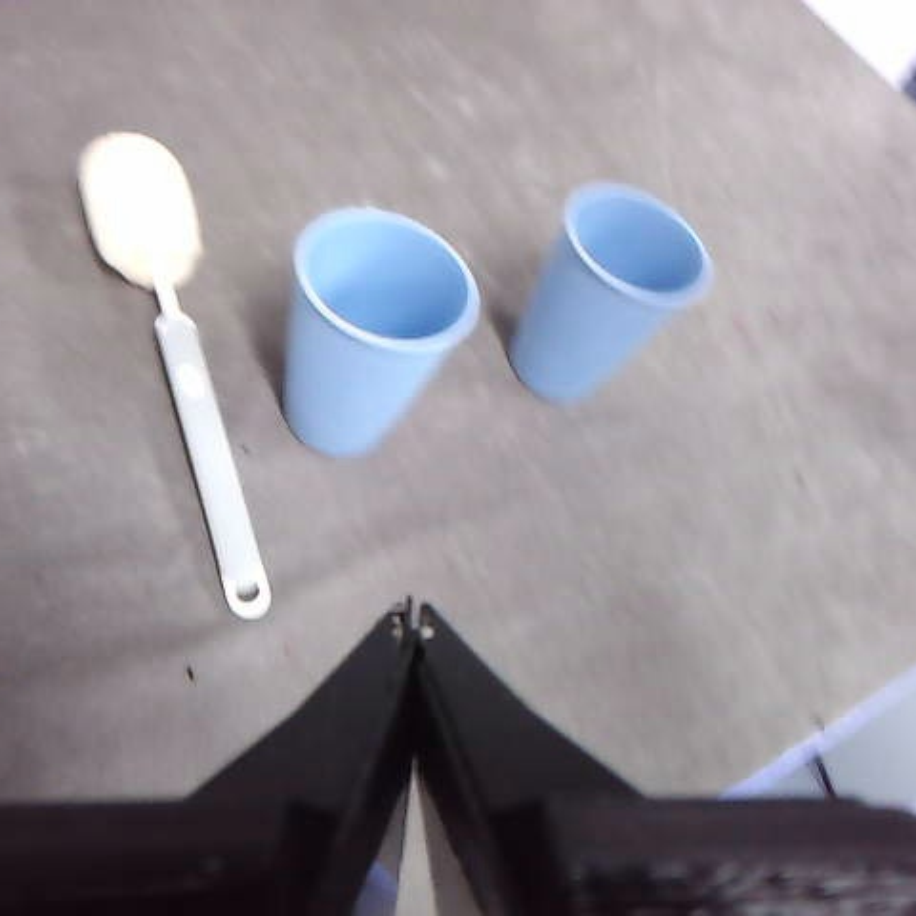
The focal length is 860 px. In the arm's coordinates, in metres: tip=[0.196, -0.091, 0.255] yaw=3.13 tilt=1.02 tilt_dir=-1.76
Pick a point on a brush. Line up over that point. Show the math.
Brush: at (197, 422)
Spot straight below the gripper: (232, 914)
Offset right in the image ≈ -0.045 m
Offset up in the image ≈ 0.210 m
Image right, in the arm's axes = (cos(yaw), sin(yaw)) = (cos(3.13), sin(3.13)) = (-1.000, 0.012)
Image up, in the arm's axes = (-sin(yaw), cos(yaw)) = (-0.012, -1.000)
Move = offset right · image right + offset up · image up = -0.045 · (-1.000, 0.012) + 0.210 · (-0.012, -1.000) = (0.042, -0.211) m
Target = tip + move = (0.196, -0.091) + (0.042, -0.211) = (0.238, -0.302) m
Distance to move = √(0.042² + (-0.211)²) = 0.215 m
Lined up already (within 0.02 m)? 0.215 ≥ 0.02, so no
